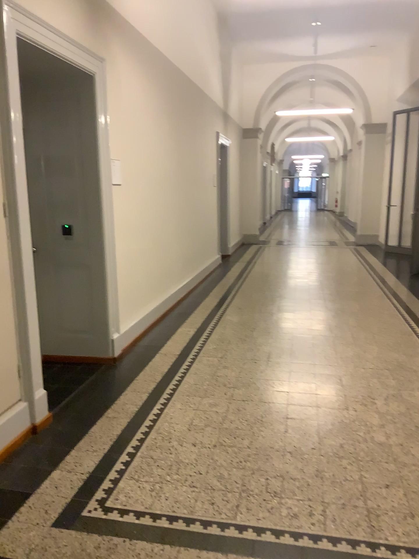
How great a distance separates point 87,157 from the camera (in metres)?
3.73

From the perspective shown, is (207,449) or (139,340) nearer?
(207,449)

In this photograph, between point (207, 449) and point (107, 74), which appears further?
point (107, 74)

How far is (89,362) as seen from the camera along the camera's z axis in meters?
3.99

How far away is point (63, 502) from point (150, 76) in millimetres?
4145

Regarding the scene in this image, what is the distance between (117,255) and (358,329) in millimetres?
2574

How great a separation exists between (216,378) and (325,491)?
1.51 m

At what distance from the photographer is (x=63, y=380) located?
362 cm

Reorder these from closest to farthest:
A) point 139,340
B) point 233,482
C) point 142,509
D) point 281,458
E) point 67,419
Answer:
1. point 142,509
2. point 233,482
3. point 281,458
4. point 67,419
5. point 139,340

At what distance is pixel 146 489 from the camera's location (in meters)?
2.32

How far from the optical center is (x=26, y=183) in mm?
3850

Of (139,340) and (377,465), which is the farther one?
(139,340)

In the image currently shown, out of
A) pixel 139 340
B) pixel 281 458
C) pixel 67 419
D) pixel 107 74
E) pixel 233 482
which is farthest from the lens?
pixel 139 340

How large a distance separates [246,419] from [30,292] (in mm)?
1576

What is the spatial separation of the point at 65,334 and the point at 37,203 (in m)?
1.15

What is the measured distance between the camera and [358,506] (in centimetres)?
218

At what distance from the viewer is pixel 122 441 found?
2.75m

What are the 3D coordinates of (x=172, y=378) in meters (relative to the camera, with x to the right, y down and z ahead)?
(-0.29, 0.83, 3.69)

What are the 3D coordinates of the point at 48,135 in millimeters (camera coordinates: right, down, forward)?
(-1304, -1119, 3764)

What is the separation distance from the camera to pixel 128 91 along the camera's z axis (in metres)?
4.32

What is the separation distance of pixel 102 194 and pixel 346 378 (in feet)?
8.04

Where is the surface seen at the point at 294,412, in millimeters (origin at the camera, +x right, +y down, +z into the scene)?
(576, 932, 3104)

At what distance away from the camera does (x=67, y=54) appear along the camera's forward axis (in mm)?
3098
